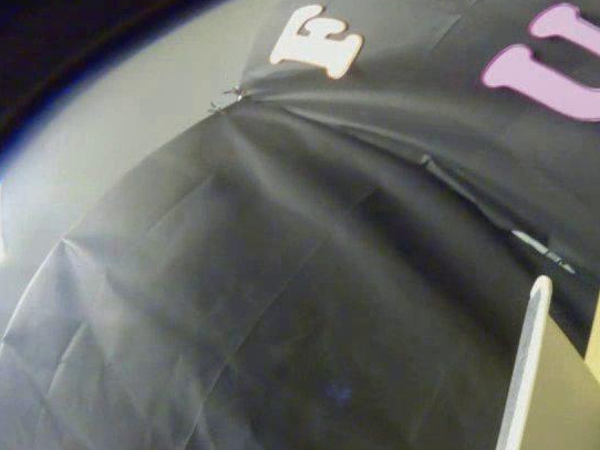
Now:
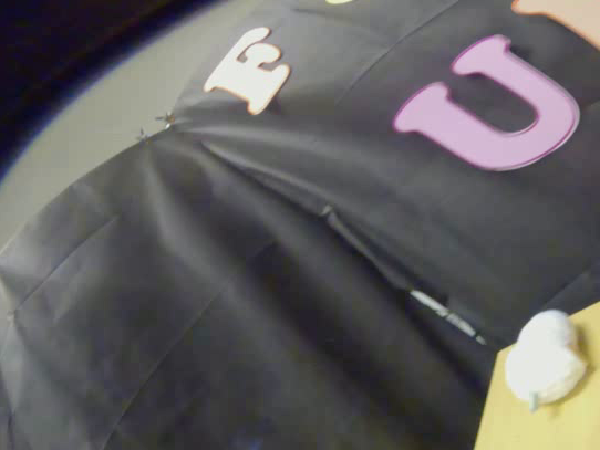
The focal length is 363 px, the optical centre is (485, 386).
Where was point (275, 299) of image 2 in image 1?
[384, 240]
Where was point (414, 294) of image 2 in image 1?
[516, 234]
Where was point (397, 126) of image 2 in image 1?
[486, 82]
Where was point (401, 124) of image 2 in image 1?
[489, 80]
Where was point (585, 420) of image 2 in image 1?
out of view
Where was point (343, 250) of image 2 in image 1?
[446, 194]
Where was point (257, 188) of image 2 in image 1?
[350, 141]
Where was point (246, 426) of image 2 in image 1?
[360, 357]
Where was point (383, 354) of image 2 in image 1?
[492, 291]
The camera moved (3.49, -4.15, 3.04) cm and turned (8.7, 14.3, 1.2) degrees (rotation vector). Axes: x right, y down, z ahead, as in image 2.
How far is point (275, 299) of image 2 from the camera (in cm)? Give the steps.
Same point in image 1: (384, 240)
Lens distortion: too large to triangulate
Estimated depth ≈ 61.6 cm
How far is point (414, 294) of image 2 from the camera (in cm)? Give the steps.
Same point in image 1: (516, 234)
Lens distortion: too large to triangulate
Estimated depth ≈ 86.1 cm
